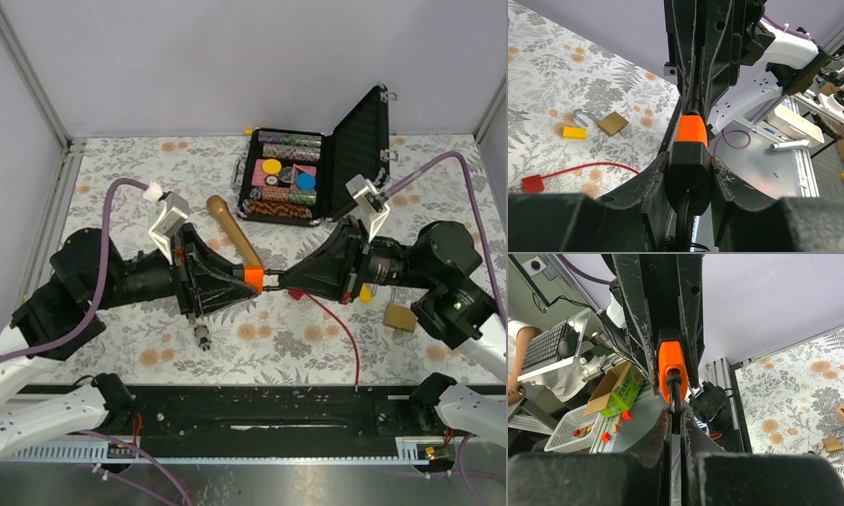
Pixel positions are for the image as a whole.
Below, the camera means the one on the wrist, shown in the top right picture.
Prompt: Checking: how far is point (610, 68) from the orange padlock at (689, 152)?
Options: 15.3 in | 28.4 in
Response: 28.4 in

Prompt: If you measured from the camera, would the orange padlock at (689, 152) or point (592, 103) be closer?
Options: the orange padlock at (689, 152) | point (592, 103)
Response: the orange padlock at (689, 152)

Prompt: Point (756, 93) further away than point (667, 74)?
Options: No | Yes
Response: Yes

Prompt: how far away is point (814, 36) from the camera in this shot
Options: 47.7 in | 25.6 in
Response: 25.6 in

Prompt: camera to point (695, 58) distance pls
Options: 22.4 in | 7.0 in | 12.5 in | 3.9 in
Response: 7.0 in

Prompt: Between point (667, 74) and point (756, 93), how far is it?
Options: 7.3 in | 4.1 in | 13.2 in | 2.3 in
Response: 13.2 in

